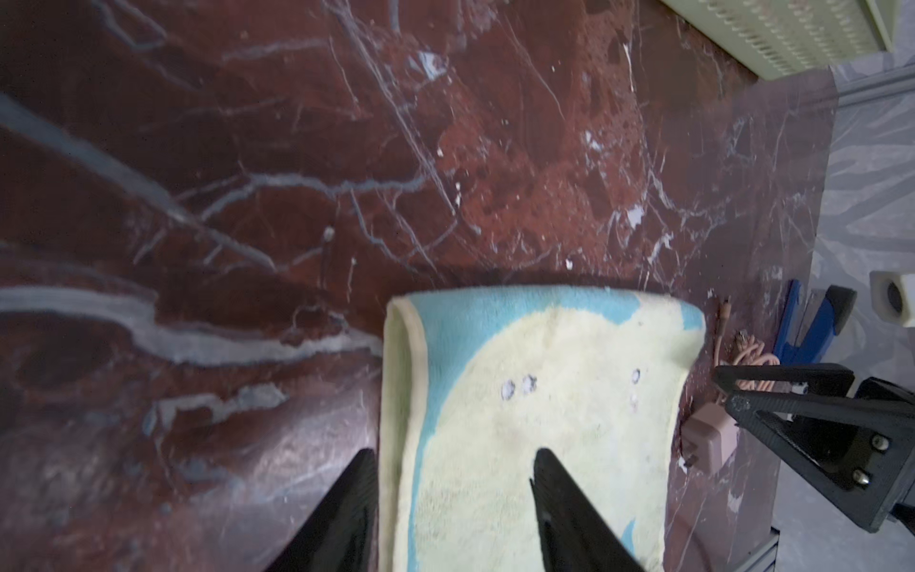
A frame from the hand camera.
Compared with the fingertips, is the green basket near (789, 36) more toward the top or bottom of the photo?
top

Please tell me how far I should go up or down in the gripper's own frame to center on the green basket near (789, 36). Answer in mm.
140 millimeters up

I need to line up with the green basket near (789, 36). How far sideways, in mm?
278 millimeters right

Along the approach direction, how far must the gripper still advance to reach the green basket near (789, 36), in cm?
25.6 centimeters

